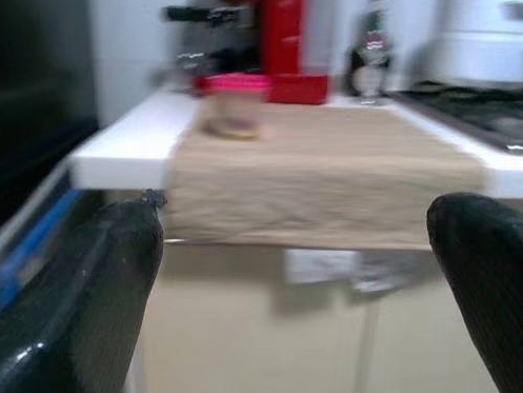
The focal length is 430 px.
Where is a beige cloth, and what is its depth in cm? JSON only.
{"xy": [323, 164], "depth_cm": 42.3}
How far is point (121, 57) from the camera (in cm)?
88.5
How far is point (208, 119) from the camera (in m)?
0.576
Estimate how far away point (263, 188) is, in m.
0.417
